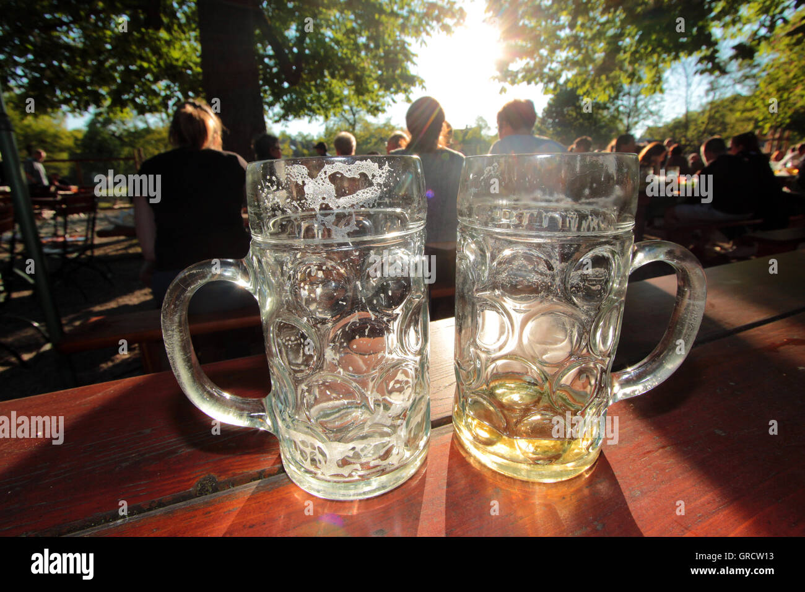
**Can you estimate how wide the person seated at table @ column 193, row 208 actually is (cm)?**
~37.8 cm

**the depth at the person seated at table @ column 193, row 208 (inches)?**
~70.2 in

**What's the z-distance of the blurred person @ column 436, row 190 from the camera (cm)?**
~220.9 cm

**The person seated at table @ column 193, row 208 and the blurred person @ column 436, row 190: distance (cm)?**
~99.9 cm

